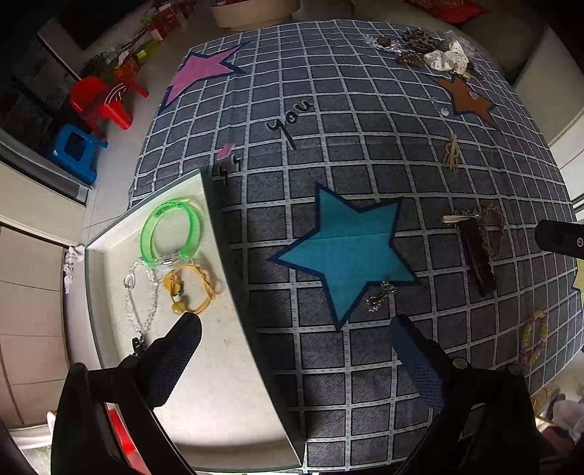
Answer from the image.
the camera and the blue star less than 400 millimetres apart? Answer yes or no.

Yes.

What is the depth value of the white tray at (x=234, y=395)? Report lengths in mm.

172 millimetres.

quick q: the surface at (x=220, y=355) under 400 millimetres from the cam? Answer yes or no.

Yes.

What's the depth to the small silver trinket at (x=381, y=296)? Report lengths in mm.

181 millimetres.

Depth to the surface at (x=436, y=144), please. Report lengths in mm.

204 millimetres.

